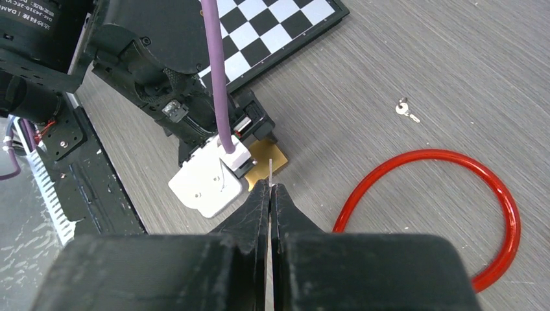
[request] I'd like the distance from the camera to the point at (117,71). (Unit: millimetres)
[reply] The point at (117,71) sits about 216 millimetres away.
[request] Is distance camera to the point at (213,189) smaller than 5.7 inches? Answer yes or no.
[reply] no
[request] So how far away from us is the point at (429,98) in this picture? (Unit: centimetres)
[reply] Roughly 36.0 centimetres from the viewpoint.
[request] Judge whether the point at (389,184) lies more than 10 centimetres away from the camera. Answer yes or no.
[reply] yes
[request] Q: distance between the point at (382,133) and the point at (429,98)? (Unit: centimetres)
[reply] Close to 7.5 centimetres.
